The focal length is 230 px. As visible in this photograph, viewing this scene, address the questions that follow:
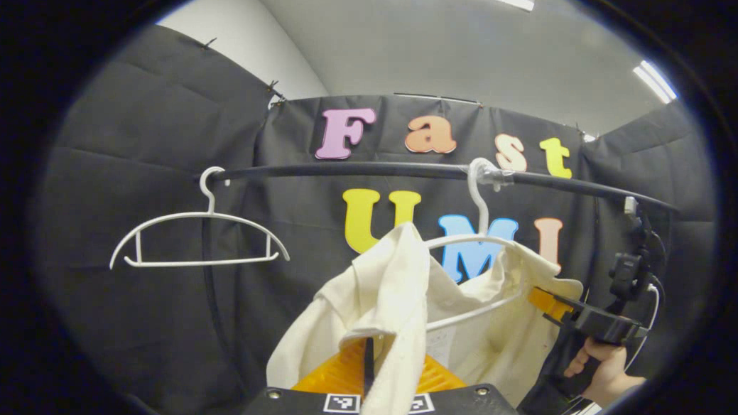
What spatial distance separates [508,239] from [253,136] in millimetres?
1420

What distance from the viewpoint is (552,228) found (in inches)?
31.21

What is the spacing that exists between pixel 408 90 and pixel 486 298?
9.546 ft

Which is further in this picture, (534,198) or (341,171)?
(534,198)

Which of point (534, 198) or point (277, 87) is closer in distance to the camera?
point (534, 198)

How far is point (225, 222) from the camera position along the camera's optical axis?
0.950m

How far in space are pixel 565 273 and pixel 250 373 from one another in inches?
70.11

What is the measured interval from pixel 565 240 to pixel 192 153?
1.760m

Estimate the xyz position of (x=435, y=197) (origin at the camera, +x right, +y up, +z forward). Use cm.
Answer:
(28.4, 5.3, 93.7)

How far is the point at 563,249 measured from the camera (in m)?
0.759

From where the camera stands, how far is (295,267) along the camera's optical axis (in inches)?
38.36

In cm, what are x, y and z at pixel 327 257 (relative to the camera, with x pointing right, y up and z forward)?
(-18.4, -24.9, 96.8)

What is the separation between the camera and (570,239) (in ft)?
2.495

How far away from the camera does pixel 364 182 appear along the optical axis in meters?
1.018

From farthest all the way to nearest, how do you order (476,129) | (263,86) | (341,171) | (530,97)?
(530,97) > (263,86) > (476,129) > (341,171)

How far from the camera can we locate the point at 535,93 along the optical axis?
1711 mm

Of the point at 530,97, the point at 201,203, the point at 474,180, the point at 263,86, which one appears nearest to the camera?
the point at 474,180

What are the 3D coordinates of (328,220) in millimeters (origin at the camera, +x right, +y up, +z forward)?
(-182, -65, 1004)

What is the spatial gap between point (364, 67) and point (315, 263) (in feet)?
8.095

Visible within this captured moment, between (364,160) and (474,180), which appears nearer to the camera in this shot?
(474,180)

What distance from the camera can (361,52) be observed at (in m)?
1.910

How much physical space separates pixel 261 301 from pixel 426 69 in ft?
8.998

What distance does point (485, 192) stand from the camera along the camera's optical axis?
89.2 centimetres
